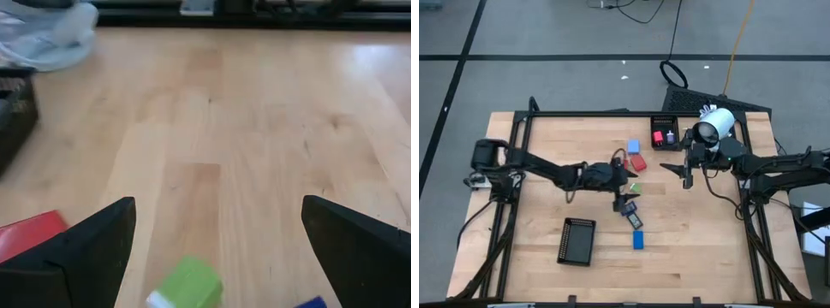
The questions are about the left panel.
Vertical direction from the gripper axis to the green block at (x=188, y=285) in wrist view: down
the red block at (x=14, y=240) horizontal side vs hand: left
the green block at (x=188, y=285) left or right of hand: left
